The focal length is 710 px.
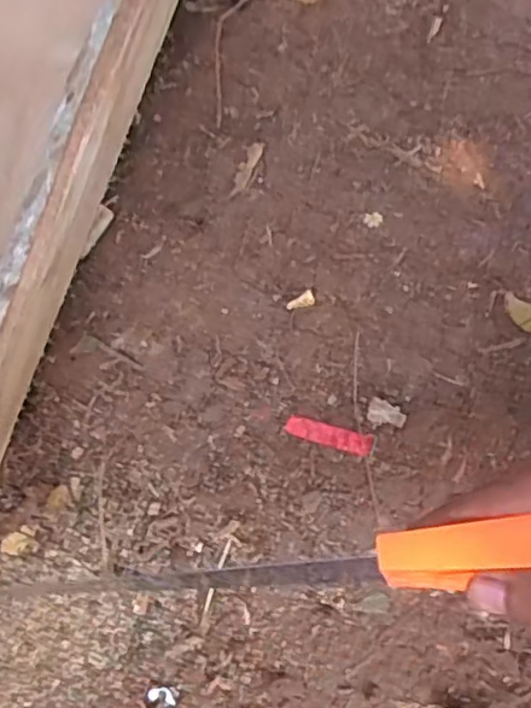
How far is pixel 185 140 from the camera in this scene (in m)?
0.555

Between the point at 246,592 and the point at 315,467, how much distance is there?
0.302 ft

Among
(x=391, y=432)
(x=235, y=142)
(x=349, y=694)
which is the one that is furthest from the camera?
(x=235, y=142)

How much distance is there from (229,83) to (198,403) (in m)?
0.266

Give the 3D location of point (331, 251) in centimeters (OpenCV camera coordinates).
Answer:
(4.8, -7.5, 52.2)

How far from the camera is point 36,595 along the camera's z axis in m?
0.447

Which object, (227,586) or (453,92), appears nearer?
(227,586)

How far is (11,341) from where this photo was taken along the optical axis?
0.429 meters

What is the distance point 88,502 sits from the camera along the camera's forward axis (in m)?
0.465

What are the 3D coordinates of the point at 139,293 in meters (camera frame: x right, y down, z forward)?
(-0.090, -0.043, 0.510)

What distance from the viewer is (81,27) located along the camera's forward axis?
54.4cm

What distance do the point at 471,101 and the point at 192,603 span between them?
1.412ft

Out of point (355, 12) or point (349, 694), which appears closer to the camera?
point (349, 694)

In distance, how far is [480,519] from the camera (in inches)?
10.56

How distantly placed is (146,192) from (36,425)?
191 mm

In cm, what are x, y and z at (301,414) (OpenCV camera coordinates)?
(2.4, 4.1, 48.1)

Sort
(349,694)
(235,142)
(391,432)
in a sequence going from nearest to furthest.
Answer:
(349,694) → (391,432) → (235,142)

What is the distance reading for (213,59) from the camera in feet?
1.899

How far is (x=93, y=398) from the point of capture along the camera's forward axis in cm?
48.3

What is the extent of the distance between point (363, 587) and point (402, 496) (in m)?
0.064

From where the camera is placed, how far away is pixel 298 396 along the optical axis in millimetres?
486

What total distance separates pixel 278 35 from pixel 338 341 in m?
0.272
